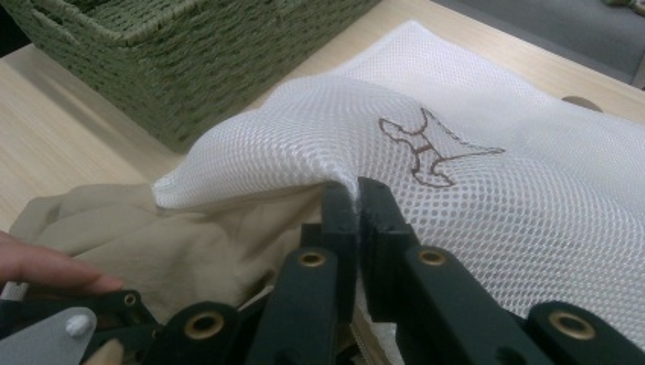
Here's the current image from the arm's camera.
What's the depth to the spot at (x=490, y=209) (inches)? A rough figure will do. 5
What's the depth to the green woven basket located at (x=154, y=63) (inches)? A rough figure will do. 9
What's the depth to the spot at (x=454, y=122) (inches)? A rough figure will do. 13
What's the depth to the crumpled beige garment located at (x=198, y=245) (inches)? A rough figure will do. 8
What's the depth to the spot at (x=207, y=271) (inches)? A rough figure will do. 8
